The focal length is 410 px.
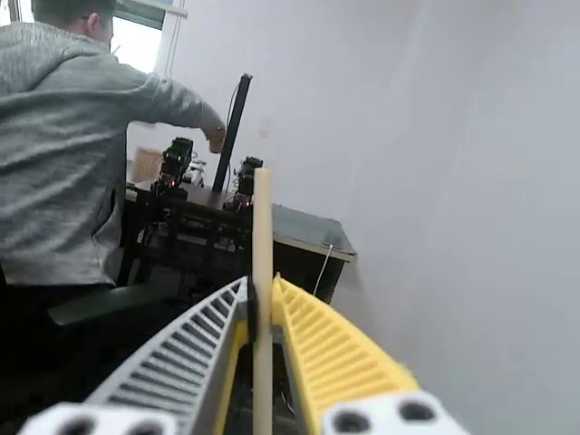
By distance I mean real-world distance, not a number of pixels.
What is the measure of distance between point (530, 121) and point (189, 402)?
1.228m

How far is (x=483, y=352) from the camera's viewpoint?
3.285 ft

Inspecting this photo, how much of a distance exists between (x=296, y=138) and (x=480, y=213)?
1052 mm

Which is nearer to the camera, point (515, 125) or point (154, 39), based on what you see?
point (515, 125)

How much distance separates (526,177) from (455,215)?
258 mm

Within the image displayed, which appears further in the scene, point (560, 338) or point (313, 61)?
point (313, 61)

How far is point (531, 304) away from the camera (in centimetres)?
90.5

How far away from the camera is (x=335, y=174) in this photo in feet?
6.624

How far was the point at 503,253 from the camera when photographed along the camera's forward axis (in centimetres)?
102.8

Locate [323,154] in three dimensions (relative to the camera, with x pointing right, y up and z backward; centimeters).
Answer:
(21.7, 28.3, -201.3)

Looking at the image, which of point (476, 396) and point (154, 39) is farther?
point (154, 39)

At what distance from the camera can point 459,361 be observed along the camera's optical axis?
107.6 cm

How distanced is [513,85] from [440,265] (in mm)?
556

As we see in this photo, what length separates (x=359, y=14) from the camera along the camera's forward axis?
6.254 feet

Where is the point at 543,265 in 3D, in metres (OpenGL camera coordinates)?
(0.579, -0.116, -0.906)

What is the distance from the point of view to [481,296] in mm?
1060

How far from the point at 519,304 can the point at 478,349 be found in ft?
0.527

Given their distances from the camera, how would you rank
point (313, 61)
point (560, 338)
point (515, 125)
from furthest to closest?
point (313, 61) > point (515, 125) > point (560, 338)

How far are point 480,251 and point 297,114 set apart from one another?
1.152 meters

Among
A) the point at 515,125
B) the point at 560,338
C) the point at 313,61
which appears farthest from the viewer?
the point at 313,61

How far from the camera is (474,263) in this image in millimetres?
1118

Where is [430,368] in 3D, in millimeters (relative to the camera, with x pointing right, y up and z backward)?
(431, -447, -1183)

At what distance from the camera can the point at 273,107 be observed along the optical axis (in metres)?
1.998
